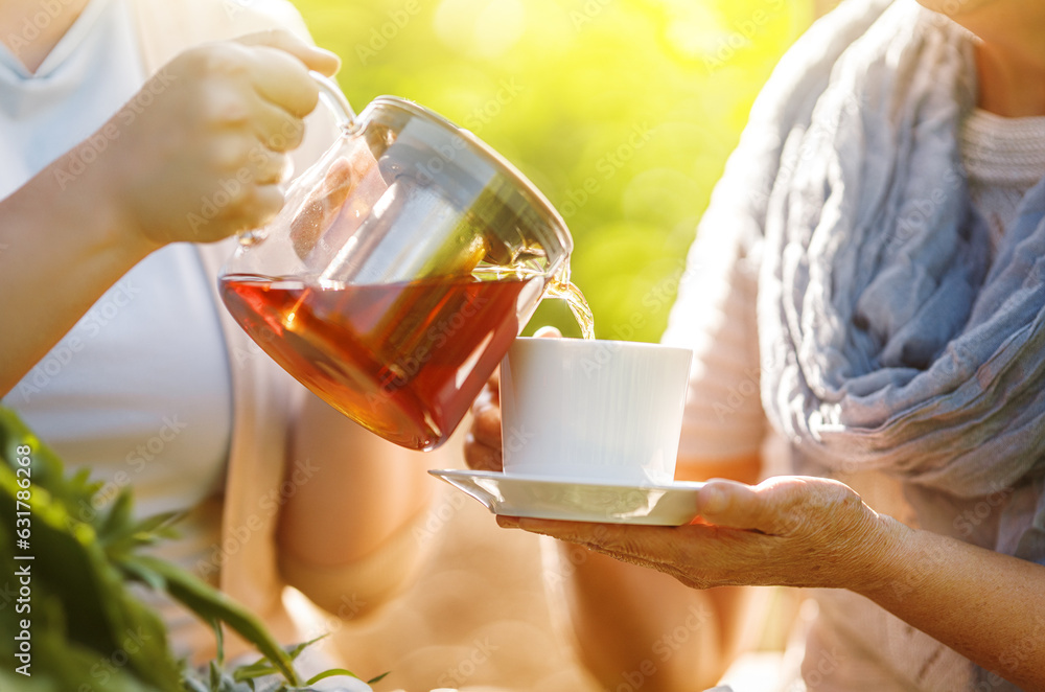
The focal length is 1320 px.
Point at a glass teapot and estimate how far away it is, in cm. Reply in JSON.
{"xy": [399, 269], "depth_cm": 54.7}
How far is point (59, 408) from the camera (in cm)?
70.5
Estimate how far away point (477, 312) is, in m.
0.568
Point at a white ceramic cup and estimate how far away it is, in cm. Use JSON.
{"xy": [593, 409], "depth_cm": 61.7}
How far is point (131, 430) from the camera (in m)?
0.729
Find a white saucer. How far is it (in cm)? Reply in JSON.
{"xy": [577, 499], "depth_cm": 58.1}
